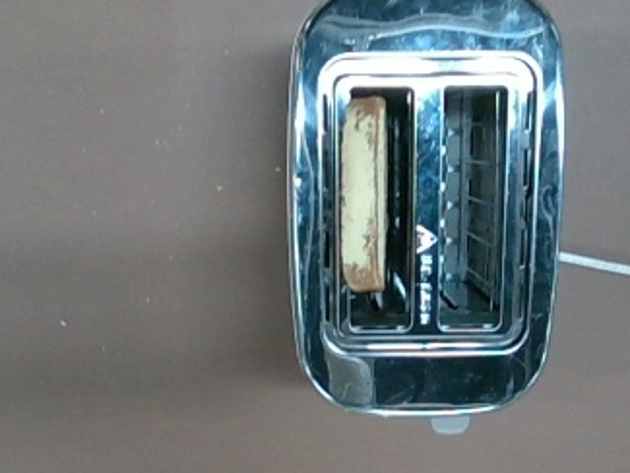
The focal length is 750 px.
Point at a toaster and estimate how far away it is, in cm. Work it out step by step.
Pixel: (427, 80)
Edges: (289, 203), (561, 203)
Apparent size = 561 − 289 = 272 px
True size ≈ 15.3 cm
Distance = focal length × true size / apparent size = 750 × 15.3 / 272 = 42.2 cm
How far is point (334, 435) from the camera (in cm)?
63.9
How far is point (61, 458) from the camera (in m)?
0.645
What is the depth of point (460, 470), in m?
0.646
